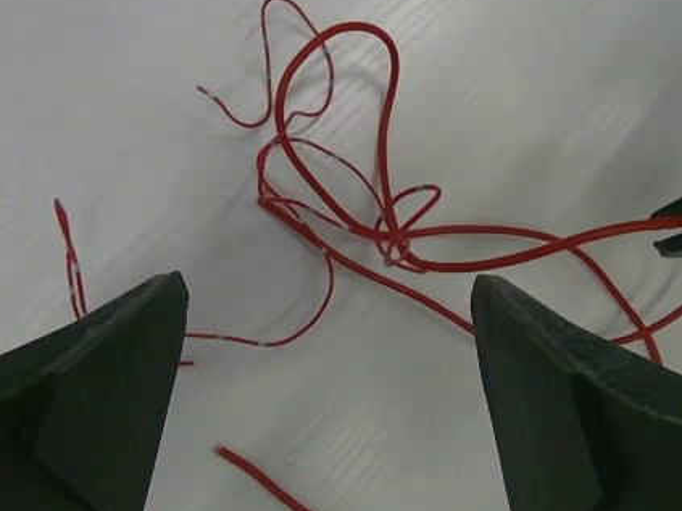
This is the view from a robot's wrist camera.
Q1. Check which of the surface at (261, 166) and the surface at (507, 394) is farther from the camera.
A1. The surface at (261, 166)

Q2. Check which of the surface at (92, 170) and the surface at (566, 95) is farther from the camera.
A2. The surface at (566, 95)

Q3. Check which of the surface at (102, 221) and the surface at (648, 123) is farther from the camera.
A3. The surface at (648, 123)

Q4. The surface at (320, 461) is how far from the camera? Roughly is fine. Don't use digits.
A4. Two hundred thirty-nine millimetres

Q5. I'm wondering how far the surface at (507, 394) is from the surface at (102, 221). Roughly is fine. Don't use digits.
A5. One hundred sixty-one millimetres

